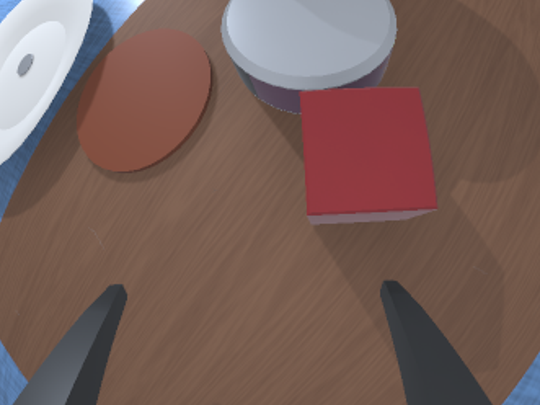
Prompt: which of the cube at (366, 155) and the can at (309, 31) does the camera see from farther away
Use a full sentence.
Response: In this photo, of the cube at (366, 155) and the can at (309, 31), the more distant one is the can.

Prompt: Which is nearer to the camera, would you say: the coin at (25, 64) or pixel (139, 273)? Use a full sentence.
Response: Of the coin at (25, 64) and pixel (139, 273), the camera is closer to pixel (139, 273).

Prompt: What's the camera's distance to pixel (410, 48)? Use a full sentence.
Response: The z-distance from the camera to pixel (410, 48) is 15.1 cm.

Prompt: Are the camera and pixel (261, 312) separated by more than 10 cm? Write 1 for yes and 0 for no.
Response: 1

